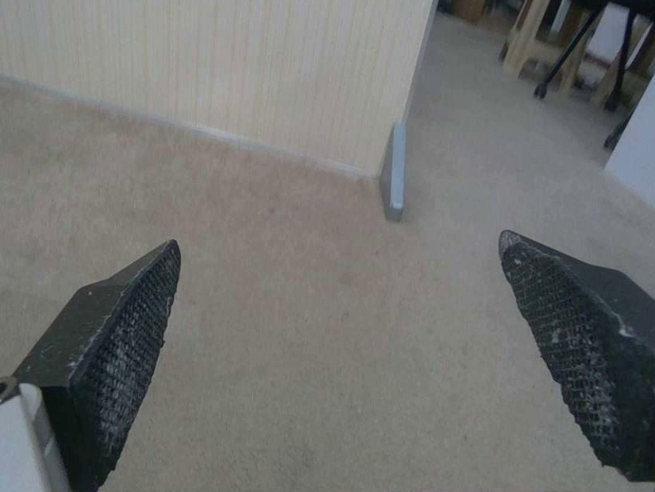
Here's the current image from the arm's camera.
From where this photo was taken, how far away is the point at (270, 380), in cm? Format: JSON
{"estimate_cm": 50.9}
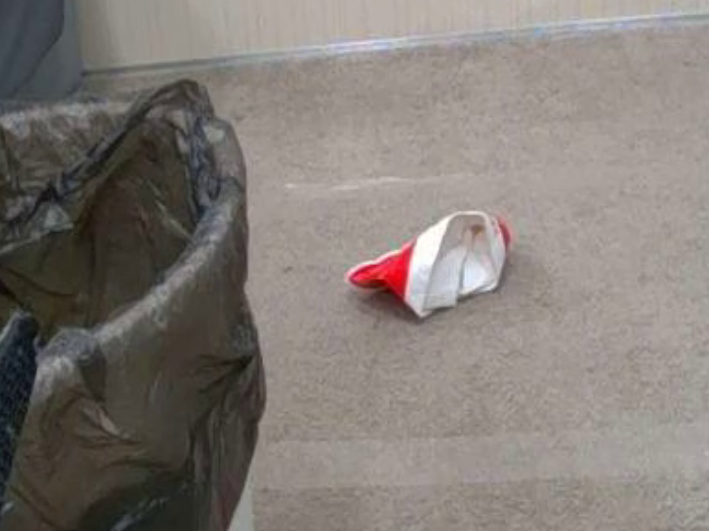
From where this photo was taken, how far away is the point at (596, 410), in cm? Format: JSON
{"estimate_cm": 77.0}
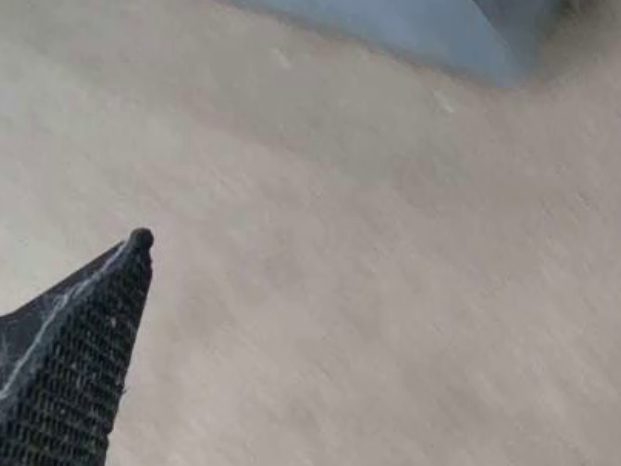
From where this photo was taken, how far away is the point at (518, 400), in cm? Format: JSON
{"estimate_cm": 50.6}
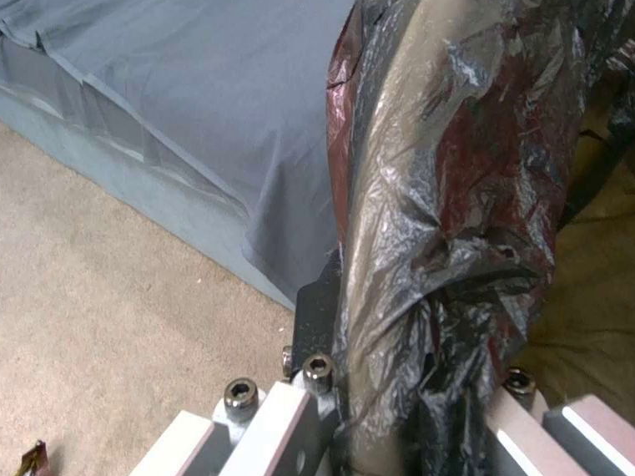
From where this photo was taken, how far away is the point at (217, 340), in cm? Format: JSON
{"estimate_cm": 65.3}
